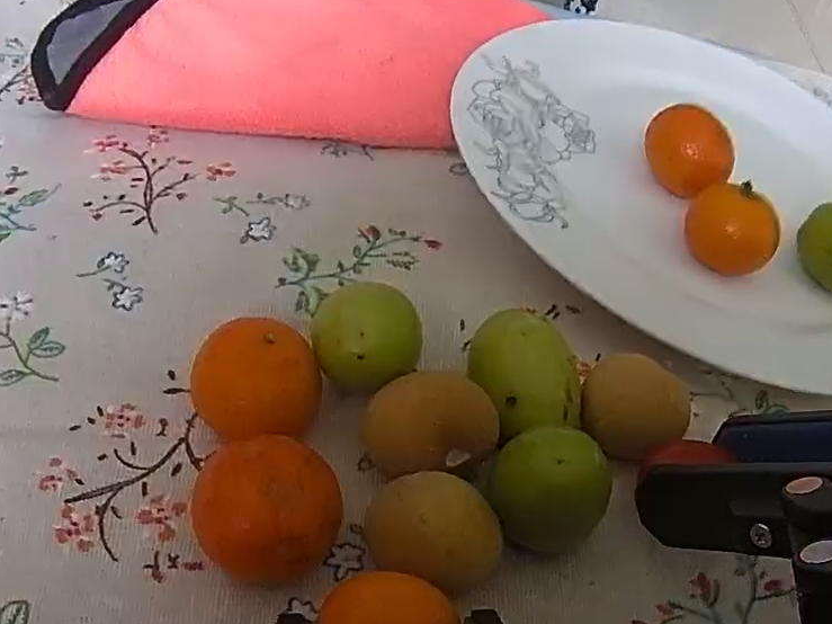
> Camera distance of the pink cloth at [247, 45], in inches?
Roughly 11.0 in.
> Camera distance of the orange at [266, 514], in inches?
Roughly 6.6 in.
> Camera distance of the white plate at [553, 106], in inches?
Roughly 11.6 in.
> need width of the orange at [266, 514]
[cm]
Best guess: 3.2 cm.
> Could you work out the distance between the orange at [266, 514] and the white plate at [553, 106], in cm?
About 20.7 cm apart.
